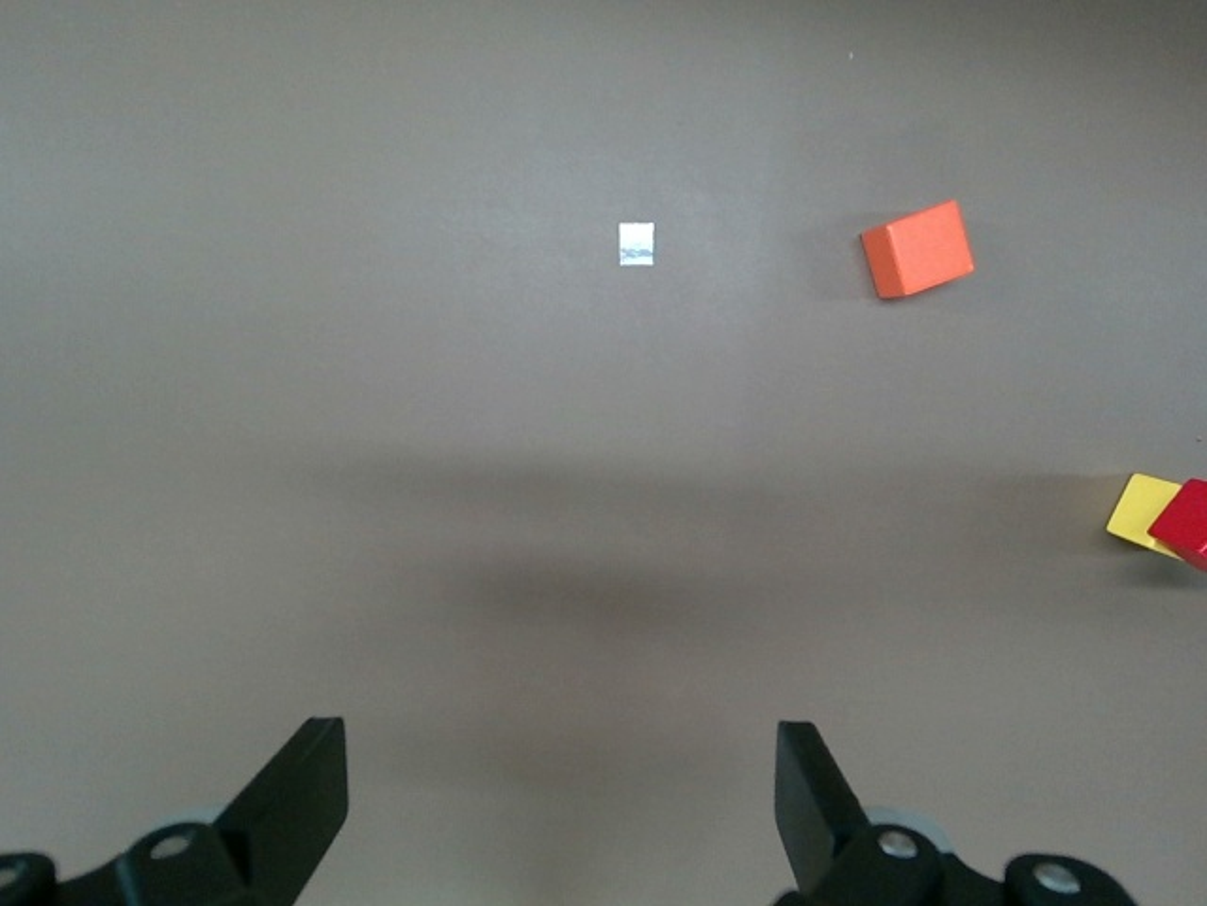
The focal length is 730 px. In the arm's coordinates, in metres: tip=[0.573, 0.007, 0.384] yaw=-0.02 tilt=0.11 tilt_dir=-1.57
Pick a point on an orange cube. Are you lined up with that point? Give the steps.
Orange cube: pixel (915, 253)
Going straight down, the gripper lands at: (594, 441)
Error right in the image ≈ 0.215 m
Error up in the image ≈ 0.128 m
Image right, in the arm's axes = (cos(yaw), sin(yaw)) = (cos(-0.02), sin(-0.02)) = (1.000, -0.020)
Image up, in the arm's axes = (-sin(yaw), cos(yaw)) = (0.020, 1.000)
Move = error right × image right + error up × image up = 0.215 × (1.000, -0.020) + 0.128 × (0.020, 1.000) = (0.218, 0.124) m
Goal = tip + move = (0.573, 0.007) + (0.218, 0.124) = (0.791, 0.131) m
Length of the move = √(0.218² + 0.124²) = 0.251 m
Lined up (within 0.02 m)? 0.251 ≥ 0.02, so no
